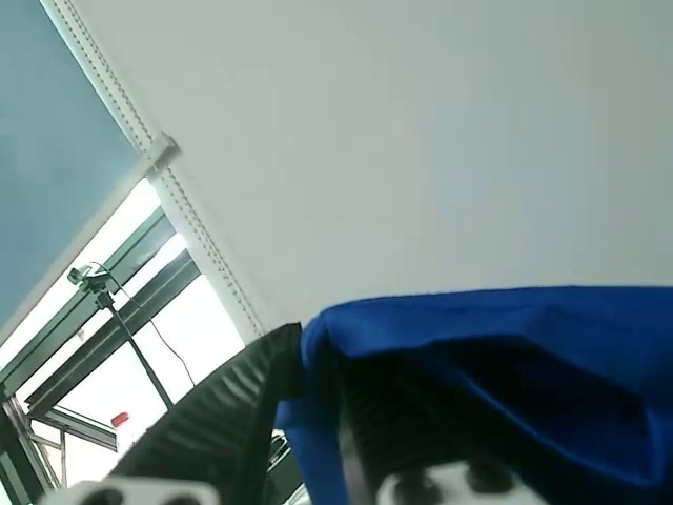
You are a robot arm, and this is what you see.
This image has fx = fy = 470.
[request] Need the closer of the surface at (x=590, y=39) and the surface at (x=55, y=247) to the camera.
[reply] The surface at (x=590, y=39).
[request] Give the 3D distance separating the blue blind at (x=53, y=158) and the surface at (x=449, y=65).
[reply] 981 mm.
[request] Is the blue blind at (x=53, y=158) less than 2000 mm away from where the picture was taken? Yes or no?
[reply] Yes.
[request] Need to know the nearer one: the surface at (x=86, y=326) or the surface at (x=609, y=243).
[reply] The surface at (x=609, y=243).
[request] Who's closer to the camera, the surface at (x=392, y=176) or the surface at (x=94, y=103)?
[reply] The surface at (x=392, y=176).
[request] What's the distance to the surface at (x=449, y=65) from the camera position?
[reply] 614 mm.
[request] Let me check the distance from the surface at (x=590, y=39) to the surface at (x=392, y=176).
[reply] 282 mm.
